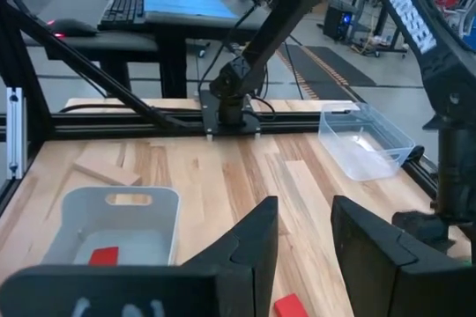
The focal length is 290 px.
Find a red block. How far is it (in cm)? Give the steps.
Position in the image: (105, 255)
Edge pixels: (92, 256), (117, 256)
Size in pixels = 117 - 92 = 25 px
True size: about 3.3 cm
Distance = focal length * true size / size in pixels = 290 * 3.3 / 25 = 38.3 cm
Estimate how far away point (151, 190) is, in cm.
37.8
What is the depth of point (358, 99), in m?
3.130
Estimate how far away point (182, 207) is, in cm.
46.2
